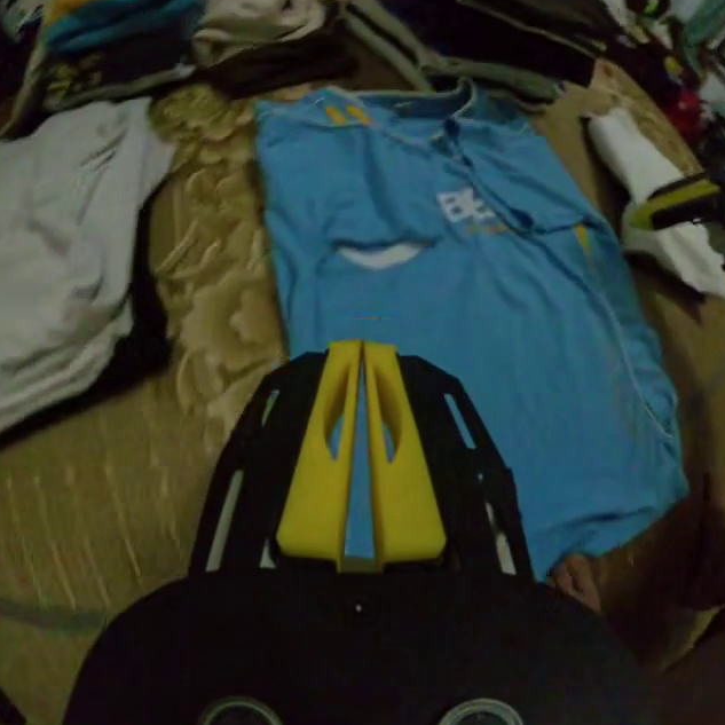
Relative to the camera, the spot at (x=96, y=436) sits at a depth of 25.1cm.
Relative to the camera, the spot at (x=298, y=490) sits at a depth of 7.2cm.
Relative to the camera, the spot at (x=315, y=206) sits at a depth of 30.6cm.
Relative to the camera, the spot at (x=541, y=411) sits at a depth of 30.8cm.
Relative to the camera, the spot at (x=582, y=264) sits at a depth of 35.7cm.
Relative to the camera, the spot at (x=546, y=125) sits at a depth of 43.6cm.
